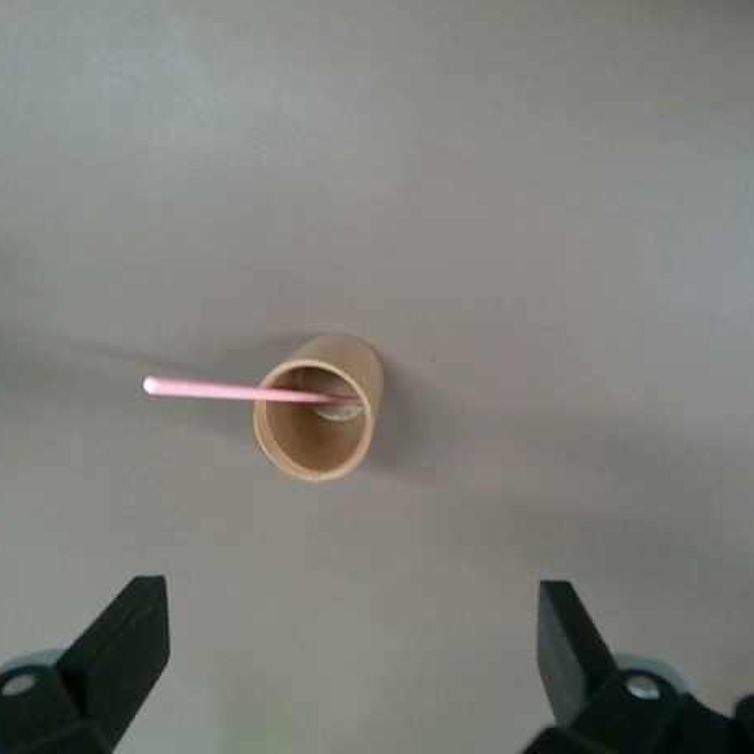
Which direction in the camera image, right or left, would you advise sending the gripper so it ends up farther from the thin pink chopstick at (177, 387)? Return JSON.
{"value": "right"}

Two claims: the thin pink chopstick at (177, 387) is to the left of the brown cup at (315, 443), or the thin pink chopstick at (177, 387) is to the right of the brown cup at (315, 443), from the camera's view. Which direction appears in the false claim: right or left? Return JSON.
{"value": "right"}

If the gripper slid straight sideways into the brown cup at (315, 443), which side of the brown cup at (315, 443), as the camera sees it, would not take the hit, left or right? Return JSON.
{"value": "left"}

